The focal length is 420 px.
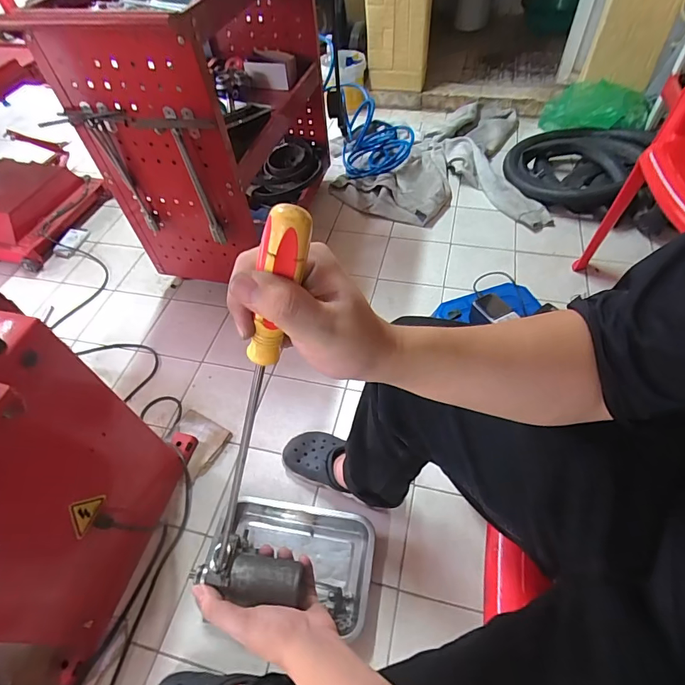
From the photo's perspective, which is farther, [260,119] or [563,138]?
[563,138]

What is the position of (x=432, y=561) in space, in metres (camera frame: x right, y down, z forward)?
(0.176, 0.430, 0.826)

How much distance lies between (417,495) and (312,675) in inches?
24.26

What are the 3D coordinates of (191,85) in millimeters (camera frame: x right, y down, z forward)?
(-299, -507, 834)

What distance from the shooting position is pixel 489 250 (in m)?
1.387

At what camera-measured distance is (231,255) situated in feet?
3.842

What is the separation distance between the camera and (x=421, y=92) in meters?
2.091

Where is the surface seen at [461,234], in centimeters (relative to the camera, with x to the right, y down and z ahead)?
(41.0, -37.1, 145.3)

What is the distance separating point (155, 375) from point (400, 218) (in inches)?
38.25

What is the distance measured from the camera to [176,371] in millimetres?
1152

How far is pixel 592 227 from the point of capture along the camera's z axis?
55.87 inches

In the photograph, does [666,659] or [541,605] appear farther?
[541,605]

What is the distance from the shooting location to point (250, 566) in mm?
399

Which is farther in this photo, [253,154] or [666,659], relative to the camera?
[253,154]

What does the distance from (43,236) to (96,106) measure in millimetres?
789

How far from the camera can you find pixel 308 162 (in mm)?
1580

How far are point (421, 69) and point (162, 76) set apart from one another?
1.619m

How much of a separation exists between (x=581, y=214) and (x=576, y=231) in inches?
3.68

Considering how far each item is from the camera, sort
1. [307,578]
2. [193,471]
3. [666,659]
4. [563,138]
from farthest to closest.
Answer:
[563,138] > [193,471] > [307,578] > [666,659]

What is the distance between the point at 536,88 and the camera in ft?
6.923

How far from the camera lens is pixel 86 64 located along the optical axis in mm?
827

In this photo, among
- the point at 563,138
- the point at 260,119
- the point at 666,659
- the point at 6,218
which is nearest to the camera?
the point at 666,659

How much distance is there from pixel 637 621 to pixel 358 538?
597mm
